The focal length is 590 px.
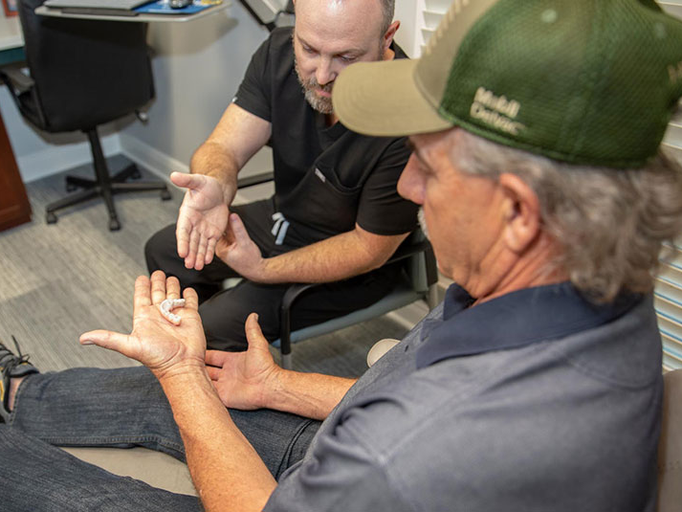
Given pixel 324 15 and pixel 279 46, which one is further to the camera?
pixel 279 46

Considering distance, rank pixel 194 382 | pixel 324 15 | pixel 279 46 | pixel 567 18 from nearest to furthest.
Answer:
pixel 567 18
pixel 194 382
pixel 324 15
pixel 279 46

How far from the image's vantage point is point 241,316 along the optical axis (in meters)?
1.51

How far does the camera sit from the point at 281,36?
1.67 m

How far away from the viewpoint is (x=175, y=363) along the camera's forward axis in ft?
3.48

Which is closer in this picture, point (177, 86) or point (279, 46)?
point (279, 46)

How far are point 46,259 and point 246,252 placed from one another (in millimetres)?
1544

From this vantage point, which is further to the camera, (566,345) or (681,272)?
(681,272)

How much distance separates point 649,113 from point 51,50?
2.37 metres

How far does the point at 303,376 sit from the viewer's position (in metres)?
1.20

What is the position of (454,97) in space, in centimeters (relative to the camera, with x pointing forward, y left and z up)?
(68, -13, 18)

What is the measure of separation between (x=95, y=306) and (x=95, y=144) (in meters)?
0.97

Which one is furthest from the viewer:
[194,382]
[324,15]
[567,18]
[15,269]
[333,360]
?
[15,269]

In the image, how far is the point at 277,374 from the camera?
1.20 meters

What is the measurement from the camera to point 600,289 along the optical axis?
0.64 m

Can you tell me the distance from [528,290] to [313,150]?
3.40 ft

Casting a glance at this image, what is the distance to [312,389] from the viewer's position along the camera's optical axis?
1.17 m

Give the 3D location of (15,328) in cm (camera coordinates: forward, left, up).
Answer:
(221, 120, -27)

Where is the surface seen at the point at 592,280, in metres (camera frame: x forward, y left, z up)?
(0.64, -0.27, -0.03)

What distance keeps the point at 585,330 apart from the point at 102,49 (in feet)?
7.93

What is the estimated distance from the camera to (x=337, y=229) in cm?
163

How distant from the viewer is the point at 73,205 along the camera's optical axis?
293cm
